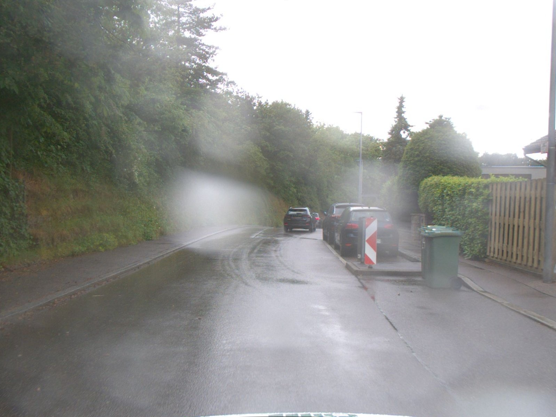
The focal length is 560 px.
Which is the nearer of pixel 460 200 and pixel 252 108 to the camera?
pixel 460 200

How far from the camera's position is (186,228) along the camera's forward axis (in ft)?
92.8

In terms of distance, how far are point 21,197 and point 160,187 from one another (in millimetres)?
13585

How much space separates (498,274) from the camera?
455 inches

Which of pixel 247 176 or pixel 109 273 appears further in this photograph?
pixel 247 176

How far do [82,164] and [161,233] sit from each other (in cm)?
651

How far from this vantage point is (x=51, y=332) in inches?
592

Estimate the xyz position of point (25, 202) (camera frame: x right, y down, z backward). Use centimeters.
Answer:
(-572, -14, -1275)

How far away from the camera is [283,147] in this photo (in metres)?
72.6

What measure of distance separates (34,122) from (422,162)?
14368mm

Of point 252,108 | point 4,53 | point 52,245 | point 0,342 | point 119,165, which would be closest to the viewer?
point 0,342

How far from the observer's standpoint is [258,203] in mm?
62061

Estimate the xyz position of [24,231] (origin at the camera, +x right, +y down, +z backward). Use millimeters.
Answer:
(-5573, 494, -12412)

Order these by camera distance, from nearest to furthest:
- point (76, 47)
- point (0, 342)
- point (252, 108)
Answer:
point (0, 342) < point (76, 47) < point (252, 108)

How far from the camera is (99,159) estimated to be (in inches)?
693

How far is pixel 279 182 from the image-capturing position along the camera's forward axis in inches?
3006

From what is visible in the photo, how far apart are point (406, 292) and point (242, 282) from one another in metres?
3.13

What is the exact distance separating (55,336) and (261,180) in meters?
56.7

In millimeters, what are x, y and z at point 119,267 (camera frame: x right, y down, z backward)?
(-3607, 1281, -12822)

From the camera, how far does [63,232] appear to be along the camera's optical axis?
14.1m

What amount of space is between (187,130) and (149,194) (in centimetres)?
504

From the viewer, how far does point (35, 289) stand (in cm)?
918
